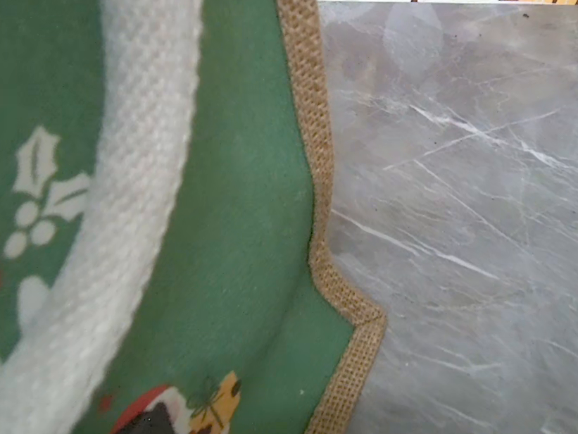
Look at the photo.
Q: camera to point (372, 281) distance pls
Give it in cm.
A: 23 cm
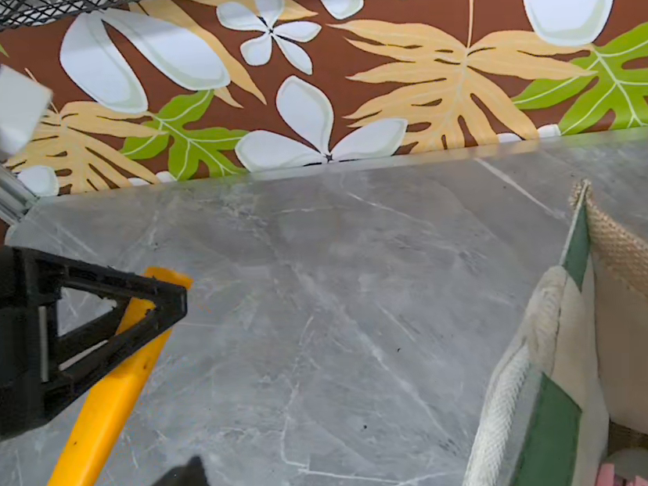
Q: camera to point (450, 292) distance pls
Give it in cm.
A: 47 cm
